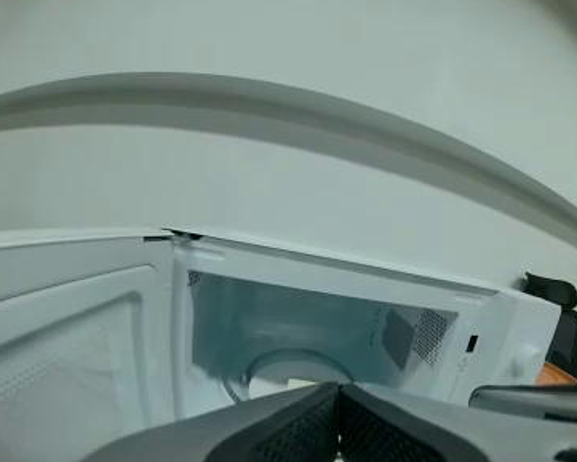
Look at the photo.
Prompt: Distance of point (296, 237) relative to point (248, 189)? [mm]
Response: 252 millimeters.

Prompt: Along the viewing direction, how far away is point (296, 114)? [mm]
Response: 921 millimeters.

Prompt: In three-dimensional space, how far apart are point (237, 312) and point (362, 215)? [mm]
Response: 627 millimeters.

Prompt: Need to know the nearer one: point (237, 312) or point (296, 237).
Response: Point (237, 312).

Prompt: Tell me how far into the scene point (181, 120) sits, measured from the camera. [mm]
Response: 933 millimeters.

